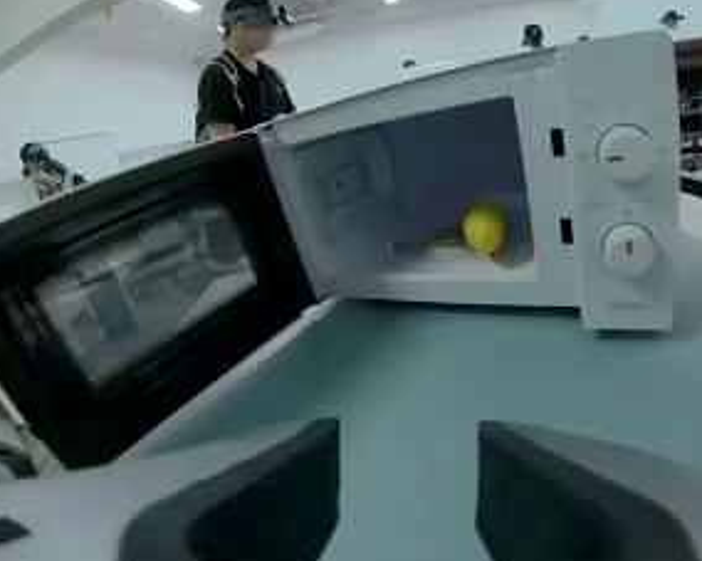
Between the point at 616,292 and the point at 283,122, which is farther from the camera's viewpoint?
the point at 283,122

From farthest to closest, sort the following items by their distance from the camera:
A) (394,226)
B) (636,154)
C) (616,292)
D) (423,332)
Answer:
(394,226)
(423,332)
(616,292)
(636,154)

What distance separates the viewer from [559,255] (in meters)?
0.291

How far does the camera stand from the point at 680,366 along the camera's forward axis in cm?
22.1

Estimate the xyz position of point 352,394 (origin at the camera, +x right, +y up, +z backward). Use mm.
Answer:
(0, -104, -339)

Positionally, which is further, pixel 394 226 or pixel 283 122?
pixel 394 226

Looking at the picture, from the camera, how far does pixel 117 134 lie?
3.829 m

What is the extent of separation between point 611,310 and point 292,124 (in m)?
0.370

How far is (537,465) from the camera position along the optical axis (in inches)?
3.02

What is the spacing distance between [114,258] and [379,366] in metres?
0.269

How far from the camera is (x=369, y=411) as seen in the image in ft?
1.031

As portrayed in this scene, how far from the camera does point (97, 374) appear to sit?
32.3 cm

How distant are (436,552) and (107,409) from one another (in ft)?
1.013

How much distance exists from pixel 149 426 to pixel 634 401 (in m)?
0.429

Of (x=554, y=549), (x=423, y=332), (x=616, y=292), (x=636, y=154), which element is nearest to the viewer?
(x=554, y=549)

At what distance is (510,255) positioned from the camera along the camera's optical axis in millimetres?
384

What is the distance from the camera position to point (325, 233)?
476 millimetres

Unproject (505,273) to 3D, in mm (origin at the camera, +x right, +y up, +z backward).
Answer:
(157, 5, -358)

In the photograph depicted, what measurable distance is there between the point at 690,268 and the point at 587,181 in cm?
21.6

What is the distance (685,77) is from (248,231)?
67.4 cm

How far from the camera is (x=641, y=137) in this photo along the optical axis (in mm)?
189

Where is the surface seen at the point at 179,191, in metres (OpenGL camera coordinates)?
(-0.177, 0.086, -0.365)

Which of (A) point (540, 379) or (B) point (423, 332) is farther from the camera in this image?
(B) point (423, 332)
